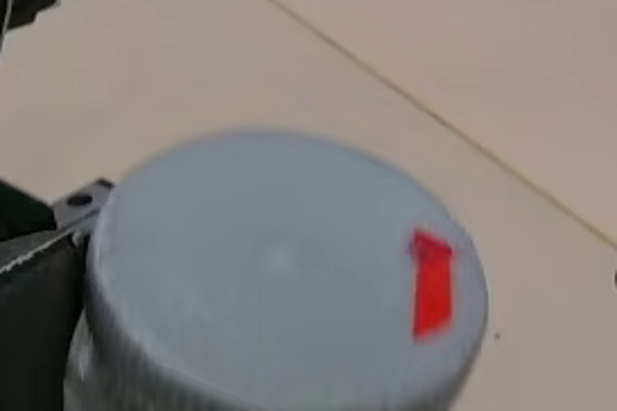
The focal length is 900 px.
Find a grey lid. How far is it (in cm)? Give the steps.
Pixel: (281, 283)
Edge pixels: (91, 284), (485, 314)
Apparent span = √((485 - 91)² + (314 - 284)²) = 395 px
Actual span ≈ 4.4 cm
Distance = focal length × actual span / apparent span = 900 × 4.4 / 395 = 10.0 cm
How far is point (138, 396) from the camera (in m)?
0.093
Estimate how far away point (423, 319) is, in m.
0.099
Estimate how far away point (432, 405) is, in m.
0.093
